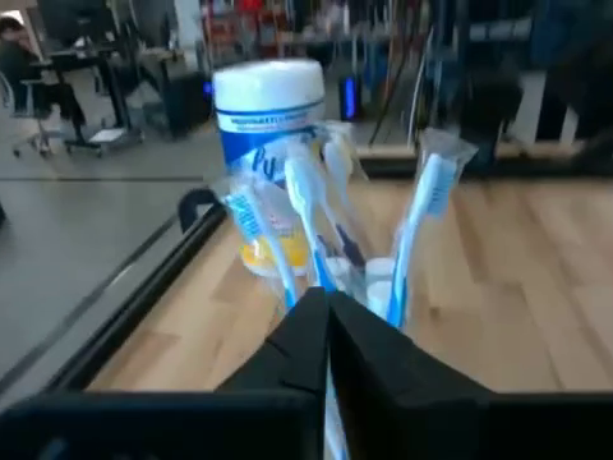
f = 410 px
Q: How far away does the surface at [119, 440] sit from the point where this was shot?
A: Estimated at 35 mm.
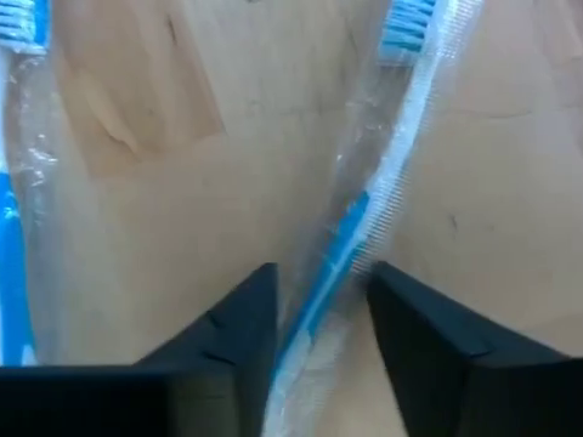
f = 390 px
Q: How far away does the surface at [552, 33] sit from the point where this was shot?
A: Estimated at 93 mm.
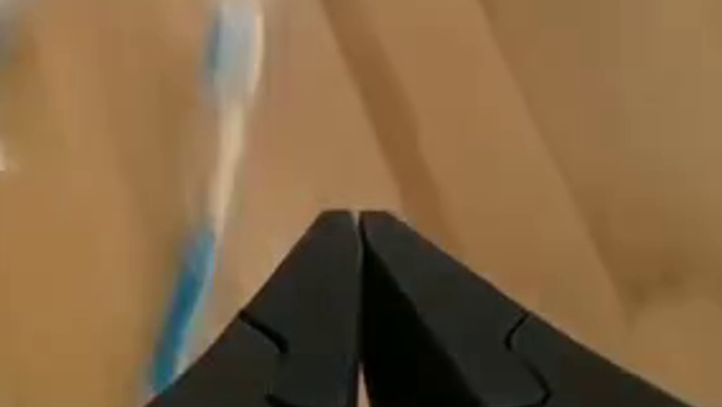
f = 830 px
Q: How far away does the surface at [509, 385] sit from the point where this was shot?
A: Estimated at 66 mm.
